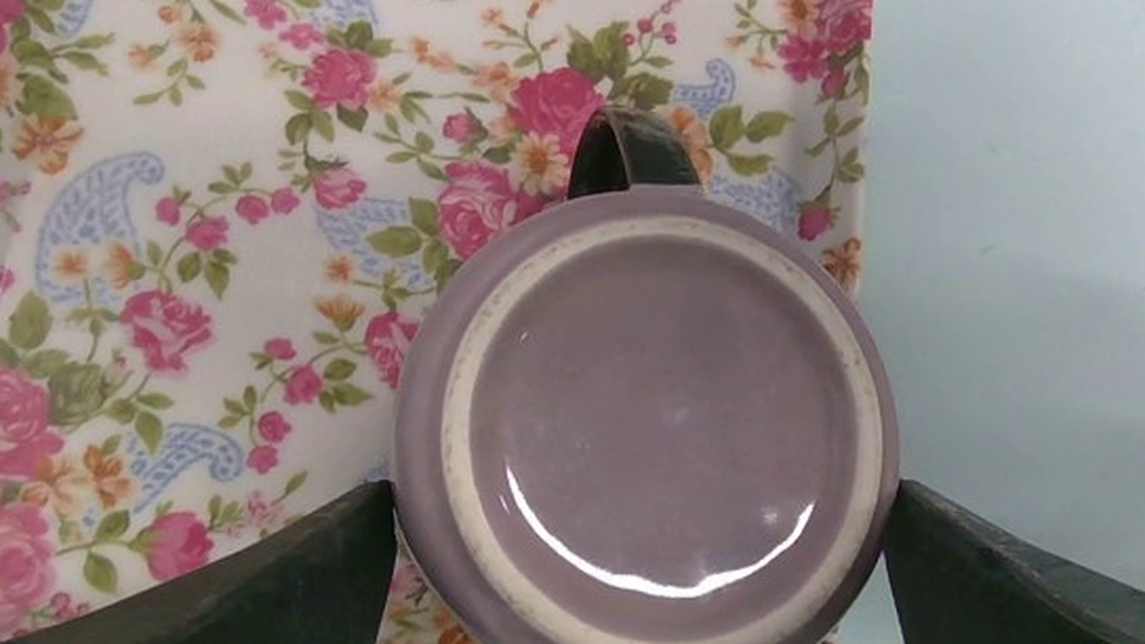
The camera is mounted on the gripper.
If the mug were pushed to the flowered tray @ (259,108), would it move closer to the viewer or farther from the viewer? Farther.
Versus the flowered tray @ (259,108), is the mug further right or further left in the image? Right.
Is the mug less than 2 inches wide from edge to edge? No.
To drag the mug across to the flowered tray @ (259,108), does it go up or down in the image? Up.
